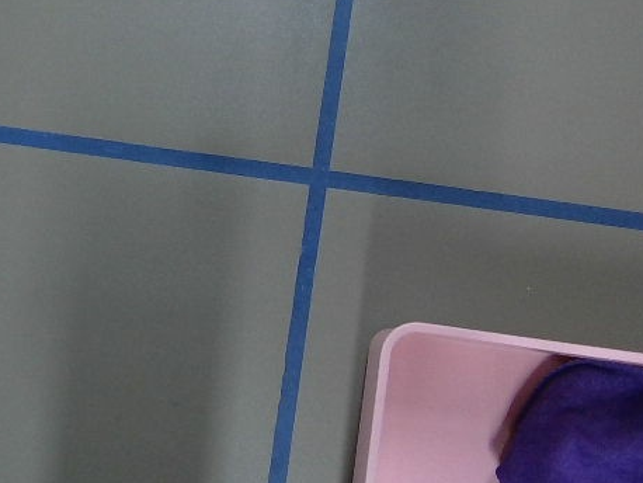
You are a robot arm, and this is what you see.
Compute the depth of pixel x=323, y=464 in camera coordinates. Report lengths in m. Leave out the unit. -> 0.368
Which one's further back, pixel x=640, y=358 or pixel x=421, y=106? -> pixel x=421, y=106
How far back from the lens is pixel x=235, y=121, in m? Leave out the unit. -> 0.377
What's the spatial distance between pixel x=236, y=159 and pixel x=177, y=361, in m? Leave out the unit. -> 0.121
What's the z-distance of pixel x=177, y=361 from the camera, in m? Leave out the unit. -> 0.367
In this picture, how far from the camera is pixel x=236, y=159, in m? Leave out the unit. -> 0.376
